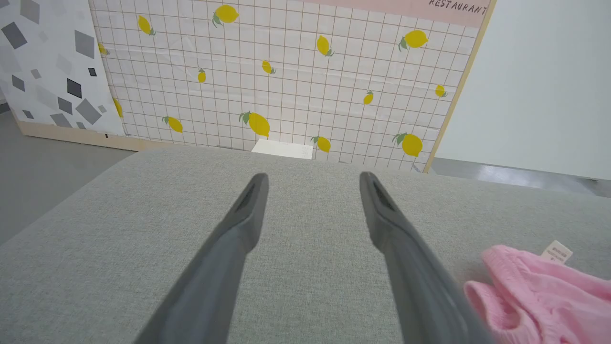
- Need depth of the waistband seen at (525, 286) from the camera. (in metres) Number only.
= 0.176
- Could you check which is nearer to the camera, the spot at pixel (268, 304) or the spot at pixel (287, 116)?
= spot at pixel (268, 304)
- Which lies at a shorter distance from the camera: the spot at pixel (379, 13) or the lemon-patterned tiled panel seen at (286, 71)?
= spot at pixel (379, 13)
- How much distance separates the camera from the spot at pixel (180, 175), in metres? Number only.
= 0.335
